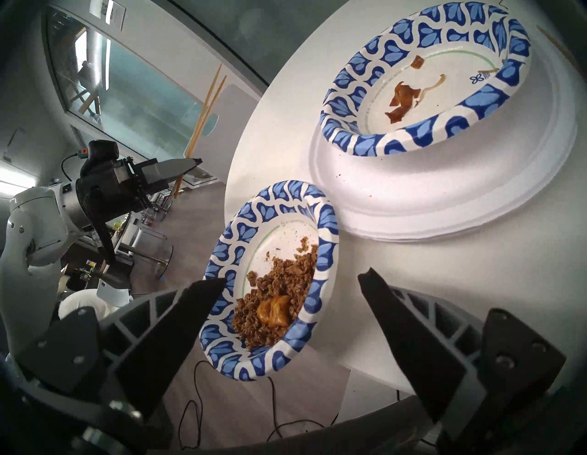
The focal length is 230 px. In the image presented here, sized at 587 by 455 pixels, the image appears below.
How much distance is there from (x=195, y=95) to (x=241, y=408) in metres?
1.990

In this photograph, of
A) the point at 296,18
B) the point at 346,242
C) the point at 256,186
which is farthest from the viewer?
the point at 296,18

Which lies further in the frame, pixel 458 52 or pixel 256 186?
pixel 256 186

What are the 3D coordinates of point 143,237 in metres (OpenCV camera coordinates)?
(-2.760, 0.295, 3.965)

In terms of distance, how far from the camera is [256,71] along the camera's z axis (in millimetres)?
1142

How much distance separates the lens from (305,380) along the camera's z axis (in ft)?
3.277

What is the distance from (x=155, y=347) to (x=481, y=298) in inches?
6.04

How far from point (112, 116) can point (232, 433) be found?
3505mm

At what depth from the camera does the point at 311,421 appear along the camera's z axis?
87.4 centimetres

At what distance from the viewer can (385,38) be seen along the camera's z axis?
0.199 meters

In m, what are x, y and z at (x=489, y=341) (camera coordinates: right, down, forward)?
(0.055, 0.033, 0.050)

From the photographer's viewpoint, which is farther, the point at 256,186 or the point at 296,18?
the point at 296,18

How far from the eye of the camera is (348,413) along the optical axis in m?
0.620

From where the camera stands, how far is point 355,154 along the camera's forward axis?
0.508 ft

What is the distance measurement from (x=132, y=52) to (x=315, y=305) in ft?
5.932

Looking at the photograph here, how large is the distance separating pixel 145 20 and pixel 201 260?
212.2 centimetres

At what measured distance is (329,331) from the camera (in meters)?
0.163

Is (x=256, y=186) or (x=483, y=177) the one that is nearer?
(x=483, y=177)

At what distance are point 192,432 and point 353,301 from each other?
6.693 feet

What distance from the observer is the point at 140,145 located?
3106mm

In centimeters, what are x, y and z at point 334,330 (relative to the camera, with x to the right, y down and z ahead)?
(3.3, 8.0, 16.0)

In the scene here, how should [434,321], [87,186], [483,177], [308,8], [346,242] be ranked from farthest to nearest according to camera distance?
[308,8] → [87,186] → [346,242] → [483,177] → [434,321]

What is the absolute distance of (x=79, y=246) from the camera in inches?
177.36
